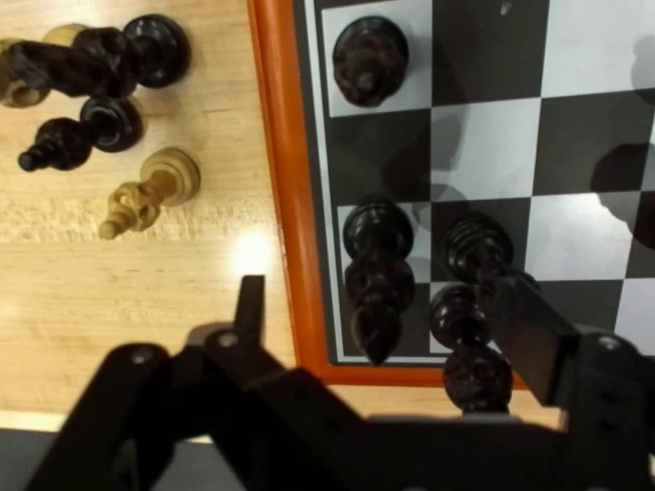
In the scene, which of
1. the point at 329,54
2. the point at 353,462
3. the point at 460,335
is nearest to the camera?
the point at 353,462

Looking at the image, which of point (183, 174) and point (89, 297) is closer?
point (183, 174)

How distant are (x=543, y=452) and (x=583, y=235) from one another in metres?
0.149

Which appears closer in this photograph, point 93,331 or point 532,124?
point 532,124

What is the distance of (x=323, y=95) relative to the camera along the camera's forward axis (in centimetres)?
20.3

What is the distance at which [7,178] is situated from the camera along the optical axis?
26.0 cm

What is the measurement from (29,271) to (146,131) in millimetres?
123

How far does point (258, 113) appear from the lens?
0.230 m

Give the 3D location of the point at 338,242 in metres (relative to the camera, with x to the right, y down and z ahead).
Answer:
(0.005, -0.001, 0.233)

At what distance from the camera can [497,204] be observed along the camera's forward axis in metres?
0.215

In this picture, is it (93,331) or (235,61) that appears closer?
(235,61)

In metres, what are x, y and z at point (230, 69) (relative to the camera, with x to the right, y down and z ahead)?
(-0.043, -0.079, 0.222)

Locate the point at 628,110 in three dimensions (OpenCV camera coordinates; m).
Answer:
(0.110, -0.050, 0.193)

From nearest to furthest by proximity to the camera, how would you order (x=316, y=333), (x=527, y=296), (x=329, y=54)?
1. (x=527, y=296)
2. (x=329, y=54)
3. (x=316, y=333)

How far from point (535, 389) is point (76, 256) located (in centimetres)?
24.5

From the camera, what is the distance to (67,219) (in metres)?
0.268

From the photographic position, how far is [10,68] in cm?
14.1

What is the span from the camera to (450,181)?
214 mm

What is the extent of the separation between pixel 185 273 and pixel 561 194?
0.189 meters

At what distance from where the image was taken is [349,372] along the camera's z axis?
0.906ft

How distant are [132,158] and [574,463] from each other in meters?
0.230

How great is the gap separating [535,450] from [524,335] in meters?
0.062

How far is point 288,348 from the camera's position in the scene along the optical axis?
288 millimetres
